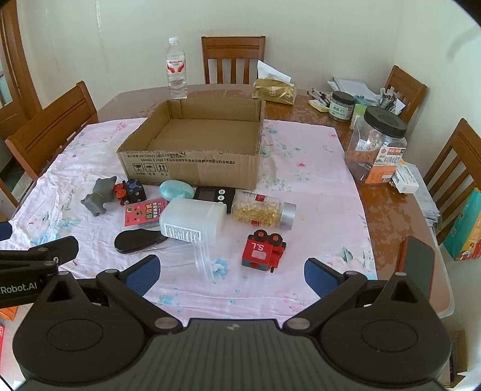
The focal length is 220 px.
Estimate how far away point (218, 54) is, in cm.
113.9
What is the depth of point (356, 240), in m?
0.321
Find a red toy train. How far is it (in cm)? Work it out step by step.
Pixel: (263, 253)
Opposite edges: (245, 245), (281, 255)
Span in the image = √((281 − 245)² + (255 − 245)²) = 37 px
Physical span ≈ 5.0 cm
Depth = focal length × physical span ÷ span in the image = 220 × 5.0 ÷ 37 = 29.7 cm
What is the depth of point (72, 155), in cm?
48.6
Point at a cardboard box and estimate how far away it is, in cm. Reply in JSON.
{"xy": [199, 141], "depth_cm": 47.7}
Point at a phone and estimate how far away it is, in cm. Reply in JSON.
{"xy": [416, 261], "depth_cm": 27.5}
